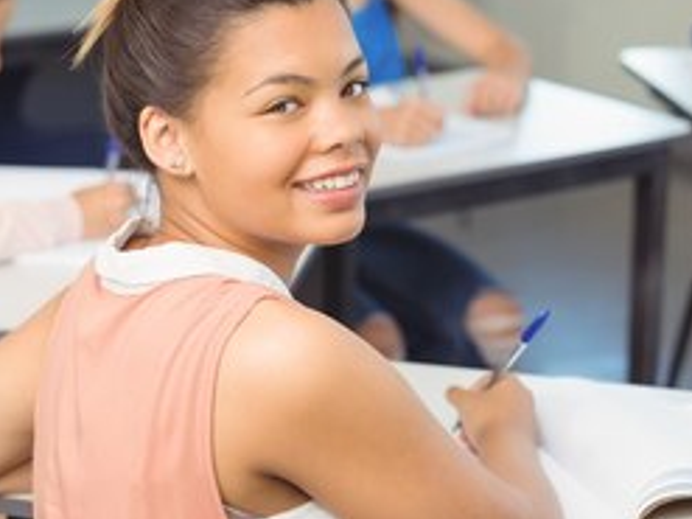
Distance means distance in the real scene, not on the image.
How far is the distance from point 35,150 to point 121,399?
12.4 feet

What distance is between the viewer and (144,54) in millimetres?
2054

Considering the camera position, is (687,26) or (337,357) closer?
(337,357)

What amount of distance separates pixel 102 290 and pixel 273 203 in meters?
0.16

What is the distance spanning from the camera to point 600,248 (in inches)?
230

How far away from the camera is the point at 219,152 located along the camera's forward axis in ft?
6.67

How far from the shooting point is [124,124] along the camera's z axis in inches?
83.0

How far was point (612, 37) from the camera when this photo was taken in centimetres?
683

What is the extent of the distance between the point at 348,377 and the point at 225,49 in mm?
304

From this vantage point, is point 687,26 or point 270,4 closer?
point 270,4

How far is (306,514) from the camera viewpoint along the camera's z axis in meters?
1.97

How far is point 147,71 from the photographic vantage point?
2.05m

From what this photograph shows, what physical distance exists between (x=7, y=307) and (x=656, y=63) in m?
1.67

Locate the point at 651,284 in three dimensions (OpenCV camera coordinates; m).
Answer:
(0.51, 0.04, 4.09)

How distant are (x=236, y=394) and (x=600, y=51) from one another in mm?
5103

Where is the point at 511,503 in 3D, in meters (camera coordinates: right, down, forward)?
(0.14, 0.20, 2.04)

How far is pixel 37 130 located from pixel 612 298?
4.57 feet

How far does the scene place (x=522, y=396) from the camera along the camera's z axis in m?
2.36

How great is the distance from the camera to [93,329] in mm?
2007

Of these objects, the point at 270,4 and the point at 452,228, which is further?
the point at 452,228

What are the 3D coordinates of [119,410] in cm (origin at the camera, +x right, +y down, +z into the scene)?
(-18, 12, 195)
